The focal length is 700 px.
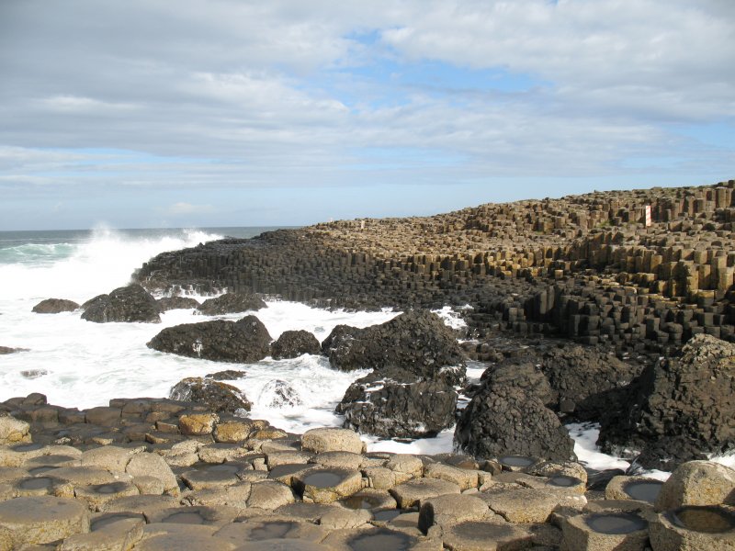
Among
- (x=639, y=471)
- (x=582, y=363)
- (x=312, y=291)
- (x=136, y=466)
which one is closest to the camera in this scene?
(x=136, y=466)

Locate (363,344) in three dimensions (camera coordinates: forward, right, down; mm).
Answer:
(11539, -68, 1142)

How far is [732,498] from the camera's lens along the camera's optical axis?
3959mm

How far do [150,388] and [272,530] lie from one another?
21.2 ft

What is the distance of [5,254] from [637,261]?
125 ft

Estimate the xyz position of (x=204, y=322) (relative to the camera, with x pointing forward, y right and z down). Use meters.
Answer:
(13.12, -3.05, 0.89)

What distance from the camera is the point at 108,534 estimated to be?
4.14 metres

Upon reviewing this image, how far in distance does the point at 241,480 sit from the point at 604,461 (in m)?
3.96

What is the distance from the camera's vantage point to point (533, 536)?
444 cm

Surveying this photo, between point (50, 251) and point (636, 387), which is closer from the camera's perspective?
point (636, 387)

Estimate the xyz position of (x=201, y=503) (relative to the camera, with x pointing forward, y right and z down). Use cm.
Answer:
(517, -122, 168)

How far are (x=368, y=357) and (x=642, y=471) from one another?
5332 mm

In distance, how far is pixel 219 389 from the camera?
923 centimetres

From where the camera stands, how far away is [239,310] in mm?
18031

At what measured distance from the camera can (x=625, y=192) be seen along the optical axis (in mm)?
27031

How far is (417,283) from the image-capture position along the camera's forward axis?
756 inches

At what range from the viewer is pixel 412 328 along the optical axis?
37.9ft

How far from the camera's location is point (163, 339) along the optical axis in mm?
12984

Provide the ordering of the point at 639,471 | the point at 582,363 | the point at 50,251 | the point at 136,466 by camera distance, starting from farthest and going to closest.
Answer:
the point at 50,251, the point at 582,363, the point at 639,471, the point at 136,466

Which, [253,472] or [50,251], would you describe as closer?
[253,472]

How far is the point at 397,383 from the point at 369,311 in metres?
8.93

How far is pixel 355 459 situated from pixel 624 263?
11846 mm

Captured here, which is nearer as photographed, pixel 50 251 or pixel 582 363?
pixel 582 363
